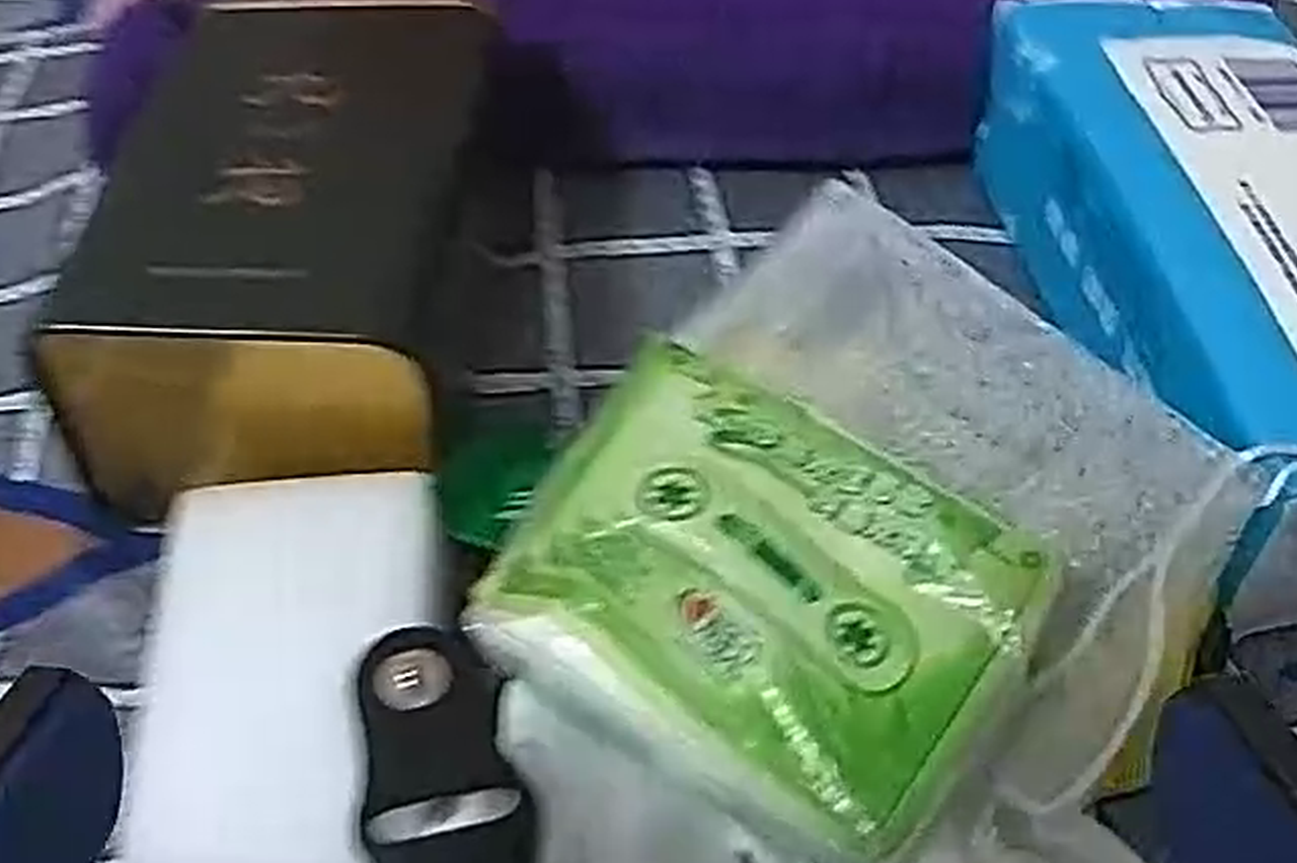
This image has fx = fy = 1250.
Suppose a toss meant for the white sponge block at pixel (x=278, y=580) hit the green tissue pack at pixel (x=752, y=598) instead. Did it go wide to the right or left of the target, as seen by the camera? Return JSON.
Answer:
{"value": "right"}
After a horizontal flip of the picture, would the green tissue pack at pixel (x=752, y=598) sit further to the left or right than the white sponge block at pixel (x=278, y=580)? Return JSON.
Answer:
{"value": "left"}
